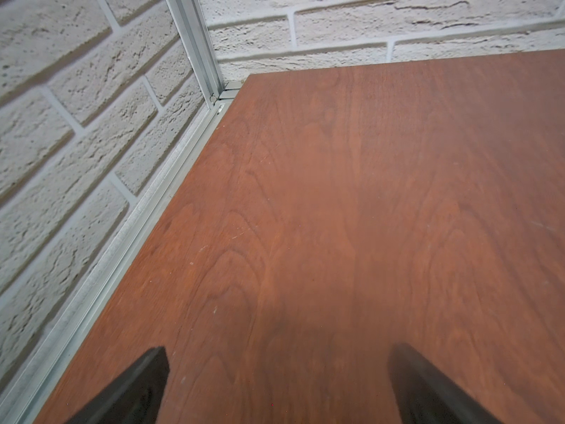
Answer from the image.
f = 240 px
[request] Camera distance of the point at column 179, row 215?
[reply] approximately 23.5 cm
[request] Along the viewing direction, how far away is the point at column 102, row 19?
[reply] approximately 24.6 cm
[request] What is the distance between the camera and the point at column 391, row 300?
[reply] approximately 15.2 cm
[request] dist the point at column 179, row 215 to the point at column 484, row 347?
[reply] approximately 24.7 cm
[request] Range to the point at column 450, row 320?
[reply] approximately 14.0 cm
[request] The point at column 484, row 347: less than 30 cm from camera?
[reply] yep
